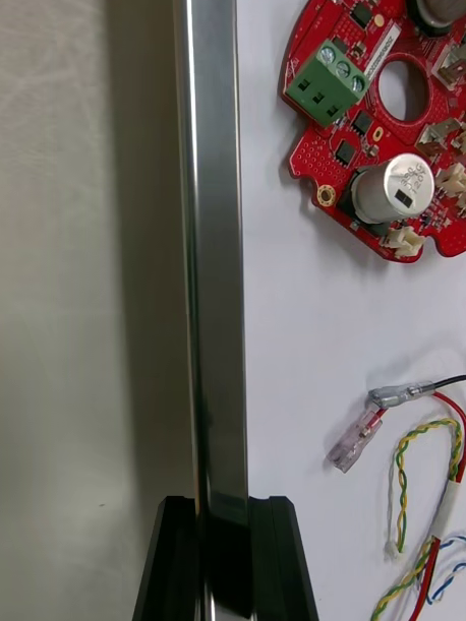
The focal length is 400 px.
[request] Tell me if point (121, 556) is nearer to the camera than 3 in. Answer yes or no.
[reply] No.
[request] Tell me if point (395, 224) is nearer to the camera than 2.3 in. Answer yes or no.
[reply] No.
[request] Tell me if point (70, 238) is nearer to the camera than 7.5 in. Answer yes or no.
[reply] Yes.
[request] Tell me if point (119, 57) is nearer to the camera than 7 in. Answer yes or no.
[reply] Yes.
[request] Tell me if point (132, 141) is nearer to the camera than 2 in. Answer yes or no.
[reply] No.
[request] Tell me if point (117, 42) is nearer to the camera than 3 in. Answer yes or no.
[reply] No.
